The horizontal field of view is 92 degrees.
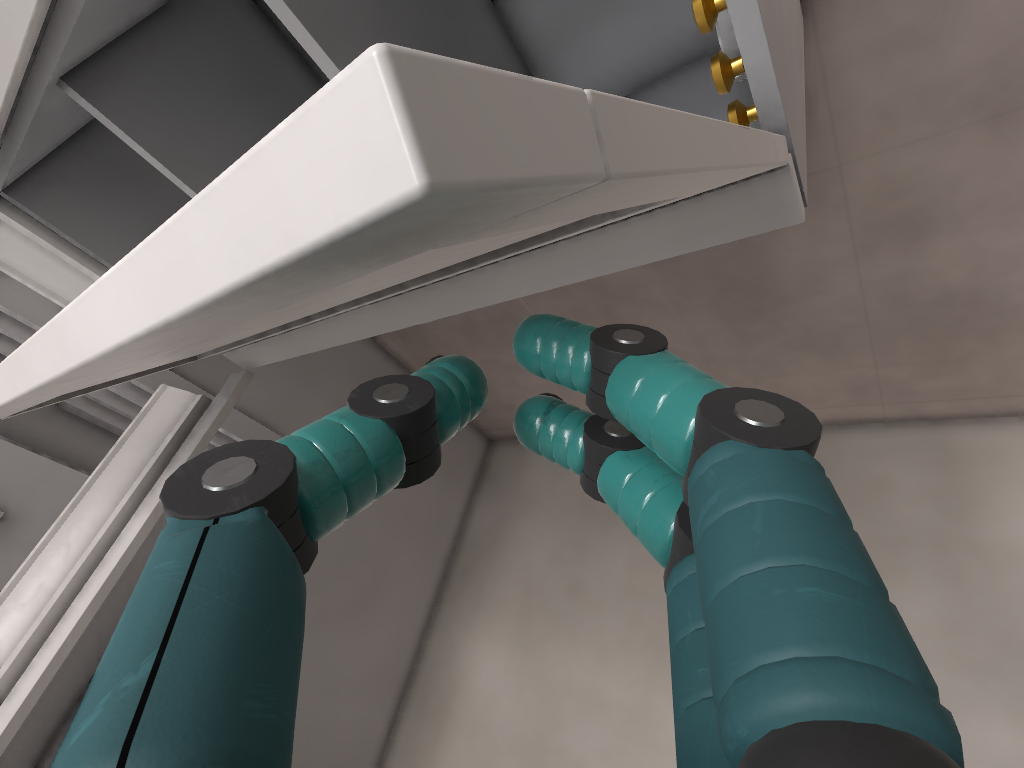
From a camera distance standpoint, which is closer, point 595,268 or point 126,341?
point 126,341

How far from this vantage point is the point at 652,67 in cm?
62.3

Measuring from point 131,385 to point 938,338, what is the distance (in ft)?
4.898

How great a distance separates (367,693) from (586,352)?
148.1 cm

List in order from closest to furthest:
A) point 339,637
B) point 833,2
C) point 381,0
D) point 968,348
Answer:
point 381,0
point 833,2
point 968,348
point 339,637

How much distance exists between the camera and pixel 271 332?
2.252 ft

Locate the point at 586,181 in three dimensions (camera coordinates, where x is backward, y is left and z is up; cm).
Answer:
(-10.0, -1.5, 4.1)

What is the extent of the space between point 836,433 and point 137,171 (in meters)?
1.476

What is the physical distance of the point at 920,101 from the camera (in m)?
0.583

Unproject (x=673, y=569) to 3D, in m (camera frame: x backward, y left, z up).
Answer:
(-0.086, -0.028, -0.032)

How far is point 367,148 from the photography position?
0.065 metres

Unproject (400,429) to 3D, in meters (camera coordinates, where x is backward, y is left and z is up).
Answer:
(-0.099, 0.022, -0.009)

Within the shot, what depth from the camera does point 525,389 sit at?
1405 millimetres

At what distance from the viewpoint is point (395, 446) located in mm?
97

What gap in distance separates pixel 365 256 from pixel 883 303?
0.979 metres

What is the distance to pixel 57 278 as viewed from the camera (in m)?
0.793

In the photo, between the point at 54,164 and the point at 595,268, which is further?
the point at 54,164

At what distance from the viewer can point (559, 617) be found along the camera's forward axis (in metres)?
1.245

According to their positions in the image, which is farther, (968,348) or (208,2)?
(968,348)

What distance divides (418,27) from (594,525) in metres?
1.162

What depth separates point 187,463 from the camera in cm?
8.3

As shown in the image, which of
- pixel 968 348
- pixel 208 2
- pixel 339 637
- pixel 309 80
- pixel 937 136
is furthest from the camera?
pixel 339 637

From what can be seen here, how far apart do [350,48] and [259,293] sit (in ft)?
1.407
